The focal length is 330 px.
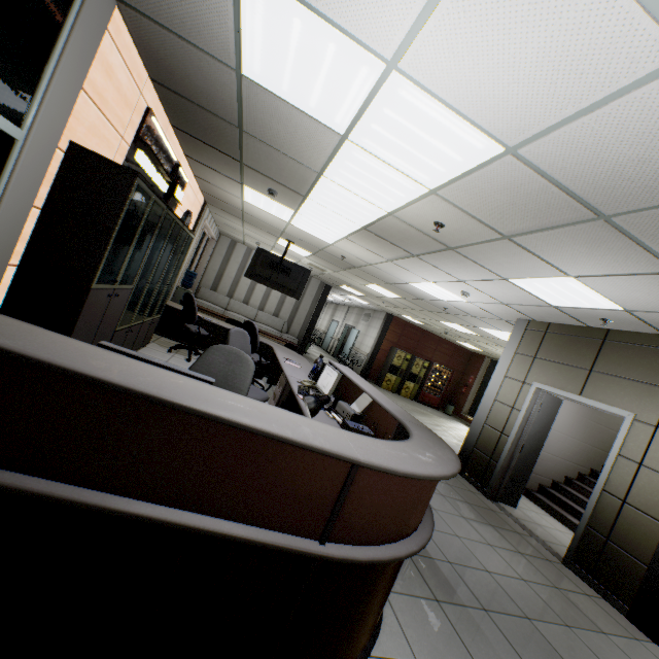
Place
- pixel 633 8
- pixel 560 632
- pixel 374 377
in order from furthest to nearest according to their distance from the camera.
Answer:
1. pixel 374 377
2. pixel 560 632
3. pixel 633 8

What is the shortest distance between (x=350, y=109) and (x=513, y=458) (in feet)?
19.1

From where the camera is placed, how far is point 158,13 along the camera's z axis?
8.02 feet

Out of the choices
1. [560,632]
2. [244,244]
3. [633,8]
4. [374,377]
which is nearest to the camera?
[633,8]

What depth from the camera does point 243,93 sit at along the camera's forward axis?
298 cm

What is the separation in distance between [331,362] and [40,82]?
3.83 m

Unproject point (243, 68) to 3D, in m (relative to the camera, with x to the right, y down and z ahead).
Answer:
(-0.69, -2.09, 2.64)

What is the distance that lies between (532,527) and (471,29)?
20.9 feet

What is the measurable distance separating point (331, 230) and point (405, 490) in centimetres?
516

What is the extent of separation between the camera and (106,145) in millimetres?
3209

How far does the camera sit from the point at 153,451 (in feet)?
4.06

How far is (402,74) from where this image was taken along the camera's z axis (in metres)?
2.08

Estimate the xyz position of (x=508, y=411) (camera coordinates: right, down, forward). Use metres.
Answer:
(3.26, 1.49, 6.01)

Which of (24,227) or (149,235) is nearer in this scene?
(24,227)

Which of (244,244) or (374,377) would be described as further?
(374,377)

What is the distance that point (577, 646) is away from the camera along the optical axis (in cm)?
279

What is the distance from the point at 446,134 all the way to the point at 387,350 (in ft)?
43.8

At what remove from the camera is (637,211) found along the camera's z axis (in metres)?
2.38

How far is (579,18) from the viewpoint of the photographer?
140 centimetres

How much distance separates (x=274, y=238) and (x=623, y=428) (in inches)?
322

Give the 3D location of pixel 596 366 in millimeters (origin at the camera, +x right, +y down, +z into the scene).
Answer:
(3995, 546, 4926)

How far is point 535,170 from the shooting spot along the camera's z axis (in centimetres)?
241
